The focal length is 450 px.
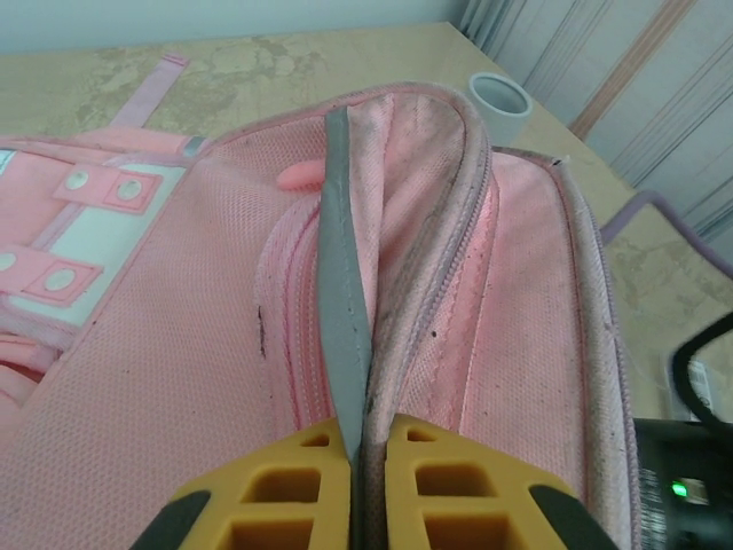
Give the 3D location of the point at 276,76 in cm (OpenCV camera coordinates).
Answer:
(-9.8, -22.7, 51.2)

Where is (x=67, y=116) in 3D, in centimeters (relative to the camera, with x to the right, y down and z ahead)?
(-25.8, -13.8, 38.8)

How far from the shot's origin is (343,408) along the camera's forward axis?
80 millimetres

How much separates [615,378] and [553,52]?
722 millimetres

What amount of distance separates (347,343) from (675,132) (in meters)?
0.68

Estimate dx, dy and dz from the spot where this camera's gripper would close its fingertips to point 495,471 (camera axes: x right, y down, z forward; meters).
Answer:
(0.018, -0.005, -0.026)

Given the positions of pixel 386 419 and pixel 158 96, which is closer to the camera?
pixel 386 419

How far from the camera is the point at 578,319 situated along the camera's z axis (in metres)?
0.12

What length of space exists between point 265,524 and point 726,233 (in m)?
0.72

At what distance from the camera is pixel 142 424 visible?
0.15 metres

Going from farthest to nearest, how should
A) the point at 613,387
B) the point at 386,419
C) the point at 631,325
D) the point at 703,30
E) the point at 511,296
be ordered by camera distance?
the point at 703,30 → the point at 631,325 → the point at 511,296 → the point at 613,387 → the point at 386,419

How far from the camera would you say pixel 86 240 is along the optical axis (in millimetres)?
226

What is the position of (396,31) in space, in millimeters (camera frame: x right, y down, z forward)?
(51, -361, 662)

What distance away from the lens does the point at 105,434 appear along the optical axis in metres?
0.15

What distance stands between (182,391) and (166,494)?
0.110 feet

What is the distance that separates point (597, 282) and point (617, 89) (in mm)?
644

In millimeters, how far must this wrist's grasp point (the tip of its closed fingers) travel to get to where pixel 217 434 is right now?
77

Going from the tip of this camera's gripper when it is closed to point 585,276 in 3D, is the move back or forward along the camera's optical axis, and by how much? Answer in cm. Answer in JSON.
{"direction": "forward", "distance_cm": 2.9}

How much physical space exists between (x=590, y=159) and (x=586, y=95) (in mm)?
133

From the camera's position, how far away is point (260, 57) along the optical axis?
525 mm

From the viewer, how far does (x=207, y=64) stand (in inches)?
19.27

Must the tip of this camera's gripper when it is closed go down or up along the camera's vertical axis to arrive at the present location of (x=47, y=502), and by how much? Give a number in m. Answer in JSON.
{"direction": "down", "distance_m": 0.034}

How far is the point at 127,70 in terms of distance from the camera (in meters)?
0.45

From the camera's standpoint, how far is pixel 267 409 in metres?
0.15

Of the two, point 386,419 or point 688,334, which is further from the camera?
point 688,334

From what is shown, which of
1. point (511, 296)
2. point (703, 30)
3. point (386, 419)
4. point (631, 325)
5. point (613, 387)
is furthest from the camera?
point (703, 30)

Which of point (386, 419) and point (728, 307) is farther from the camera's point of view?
point (728, 307)
